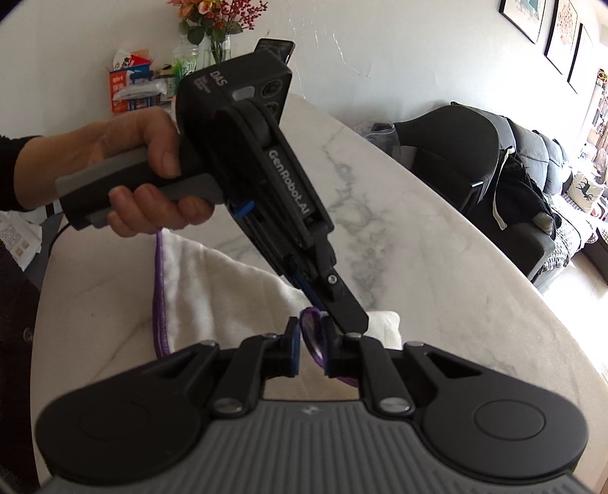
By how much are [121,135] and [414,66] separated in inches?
49.05

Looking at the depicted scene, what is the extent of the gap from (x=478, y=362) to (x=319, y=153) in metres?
0.429

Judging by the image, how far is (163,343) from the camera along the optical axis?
0.642 ft

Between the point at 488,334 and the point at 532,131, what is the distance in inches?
90.76

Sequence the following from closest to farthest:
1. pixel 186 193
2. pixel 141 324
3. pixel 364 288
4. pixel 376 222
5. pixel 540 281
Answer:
pixel 186 193
pixel 141 324
pixel 364 288
pixel 376 222
pixel 540 281

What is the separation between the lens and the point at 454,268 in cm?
32.0

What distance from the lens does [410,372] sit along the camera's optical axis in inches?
3.06

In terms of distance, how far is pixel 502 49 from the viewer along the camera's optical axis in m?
1.018

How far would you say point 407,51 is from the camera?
91.9 cm

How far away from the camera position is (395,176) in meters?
0.479

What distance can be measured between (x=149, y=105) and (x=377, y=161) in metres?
0.631

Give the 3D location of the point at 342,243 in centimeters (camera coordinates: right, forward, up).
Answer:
(3.4, 32.7, 1.3)

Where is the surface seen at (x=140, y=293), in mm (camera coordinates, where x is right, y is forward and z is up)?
(-164, 233, -38)

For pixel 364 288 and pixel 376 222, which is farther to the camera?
pixel 376 222

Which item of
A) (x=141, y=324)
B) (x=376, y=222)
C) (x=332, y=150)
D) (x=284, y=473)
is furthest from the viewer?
(x=332, y=150)

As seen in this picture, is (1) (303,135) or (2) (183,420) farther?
(1) (303,135)

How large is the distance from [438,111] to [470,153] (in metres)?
0.254

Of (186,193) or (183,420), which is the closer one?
(183,420)

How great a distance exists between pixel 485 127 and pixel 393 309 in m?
1.027

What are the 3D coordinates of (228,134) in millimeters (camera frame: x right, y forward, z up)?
(-43, 129, 60)

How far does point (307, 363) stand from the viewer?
213mm

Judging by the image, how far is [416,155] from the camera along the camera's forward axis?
124.0 cm

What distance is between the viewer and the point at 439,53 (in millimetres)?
959
